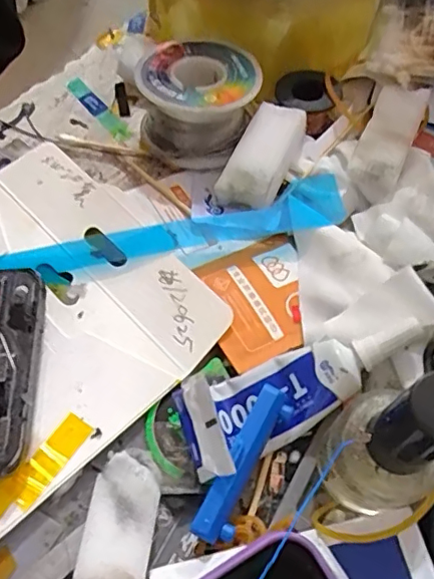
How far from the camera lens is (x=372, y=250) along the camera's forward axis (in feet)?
0.712

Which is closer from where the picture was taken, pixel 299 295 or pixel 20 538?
pixel 20 538

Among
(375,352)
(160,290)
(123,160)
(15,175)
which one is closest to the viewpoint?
(375,352)

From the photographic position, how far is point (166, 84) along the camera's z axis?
23.8 centimetres

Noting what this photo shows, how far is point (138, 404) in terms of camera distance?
0.636ft

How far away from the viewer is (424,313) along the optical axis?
187mm

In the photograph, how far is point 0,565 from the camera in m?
0.174

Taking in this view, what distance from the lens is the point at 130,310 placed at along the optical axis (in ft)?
0.691

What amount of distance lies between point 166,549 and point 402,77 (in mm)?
221

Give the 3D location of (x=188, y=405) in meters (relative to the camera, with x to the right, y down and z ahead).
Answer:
(-0.009, 0.037, 0.177)

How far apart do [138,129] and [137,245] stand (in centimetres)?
8.0

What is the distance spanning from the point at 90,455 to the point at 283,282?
0.096m

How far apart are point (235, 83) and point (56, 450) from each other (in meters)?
0.163

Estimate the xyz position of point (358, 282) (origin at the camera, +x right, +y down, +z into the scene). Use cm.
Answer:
(5.3, -0.3, 20.9)

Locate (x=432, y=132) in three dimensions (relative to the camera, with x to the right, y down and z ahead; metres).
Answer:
(0.101, -0.074, 0.262)

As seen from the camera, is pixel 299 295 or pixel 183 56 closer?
pixel 299 295

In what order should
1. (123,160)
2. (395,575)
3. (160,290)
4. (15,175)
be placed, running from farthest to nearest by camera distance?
1. (123,160)
2. (15,175)
3. (160,290)
4. (395,575)

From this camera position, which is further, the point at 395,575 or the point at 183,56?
the point at 183,56

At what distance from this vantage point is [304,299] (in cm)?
21.5

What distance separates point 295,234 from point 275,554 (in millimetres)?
124

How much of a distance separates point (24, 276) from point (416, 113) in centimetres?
18.0

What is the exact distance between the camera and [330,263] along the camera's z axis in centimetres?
21.9

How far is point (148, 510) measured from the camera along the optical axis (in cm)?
16.9
